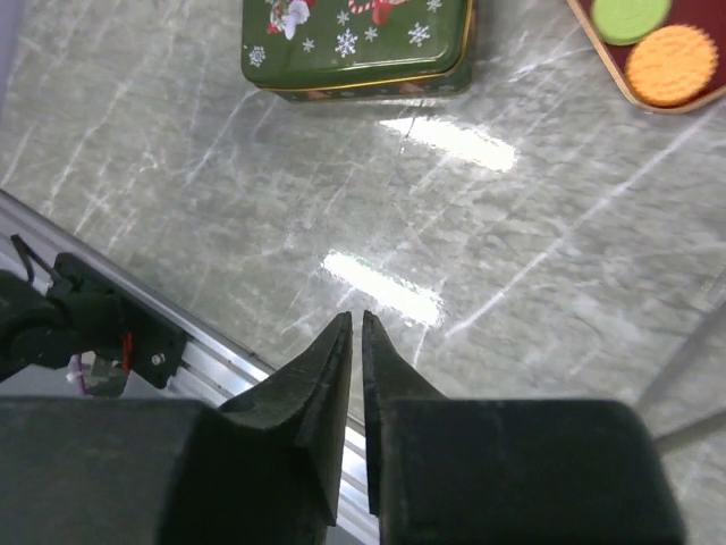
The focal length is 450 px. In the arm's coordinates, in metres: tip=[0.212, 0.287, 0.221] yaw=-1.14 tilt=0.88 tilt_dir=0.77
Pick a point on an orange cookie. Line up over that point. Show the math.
Orange cookie: at (672, 65)
Where the gripper would land: (470, 278)
Offset right in the picture ≈ 0.127 m
Offset up in the picture ≈ 0.141 m
Picture right, in the arm's axes = (cos(yaw), sin(yaw)) = (cos(-1.14), sin(-1.14)) = (0.418, -0.909)
Picture up, in the arm's axes = (-sin(yaw), cos(yaw)) = (0.909, 0.418)
Move = offset right * picture right + offset up * picture up = 0.127 * (0.418, -0.909) + 0.141 * (0.909, 0.418) = (0.181, -0.057) m
Target = tip + move = (0.212, 0.287) + (0.181, -0.057) = (0.393, 0.230) m
Length of the move = sqrt(0.181^2 + (-0.057)^2) = 0.190 m
Lined up before moving (within 0.02 m)? 0.190 >= 0.02, so no
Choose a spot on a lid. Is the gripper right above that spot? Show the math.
Lid: at (301, 44)
Where the gripper would land: (470, 278)
Offset right in the picture ≈ -0.112 m
Offset up in the picture ≈ 0.170 m
Picture right, in the arm's axes = (cos(yaw), sin(yaw)) = (cos(-1.14), sin(-1.14)) = (0.418, -0.909)
Picture up, in the arm's axes = (-sin(yaw), cos(yaw)) = (0.909, 0.418)
Move = offset right * picture right + offset up * picture up = -0.112 * (0.418, -0.909) + 0.170 * (0.909, 0.418) = (0.108, 0.173) m
Target = tip + move = (0.212, 0.287) + (0.108, 0.173) = (0.320, 0.460) m
Length of the move = sqrt(0.108^2 + 0.173^2) = 0.204 m
Lined up (within 0.02 m)? 0.204 >= 0.02, so no
